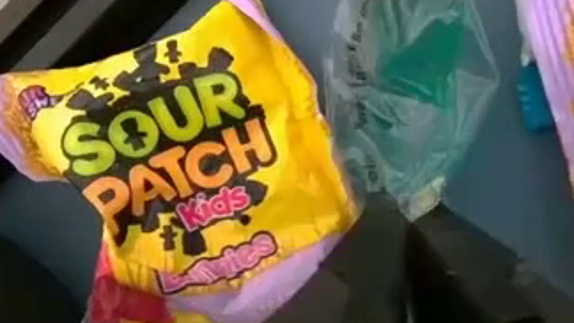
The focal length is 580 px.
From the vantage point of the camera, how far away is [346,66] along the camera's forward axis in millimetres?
113

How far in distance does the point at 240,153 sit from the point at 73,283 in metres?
0.059

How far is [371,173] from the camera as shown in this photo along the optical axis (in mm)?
110

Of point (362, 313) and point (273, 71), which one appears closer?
point (362, 313)

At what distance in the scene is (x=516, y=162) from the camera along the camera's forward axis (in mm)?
107

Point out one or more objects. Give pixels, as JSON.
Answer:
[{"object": "clear wrapper", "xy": [411, 70]}]

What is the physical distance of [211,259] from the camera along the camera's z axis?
10.7cm

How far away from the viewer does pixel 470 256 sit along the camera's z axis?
76 millimetres

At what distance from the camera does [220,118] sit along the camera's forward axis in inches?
4.36

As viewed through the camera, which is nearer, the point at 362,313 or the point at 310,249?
the point at 362,313

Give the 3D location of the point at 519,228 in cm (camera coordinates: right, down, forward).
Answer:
(4.5, 1.3, 10.7)

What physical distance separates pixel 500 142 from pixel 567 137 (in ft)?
0.055

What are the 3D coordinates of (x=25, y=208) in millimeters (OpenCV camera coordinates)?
(-63, 11, 147)

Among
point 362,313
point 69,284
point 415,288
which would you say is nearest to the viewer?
point 362,313

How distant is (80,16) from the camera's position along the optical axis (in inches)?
4.87

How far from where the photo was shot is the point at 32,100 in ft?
0.390

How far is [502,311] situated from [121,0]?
0.098m

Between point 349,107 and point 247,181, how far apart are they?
2.5cm
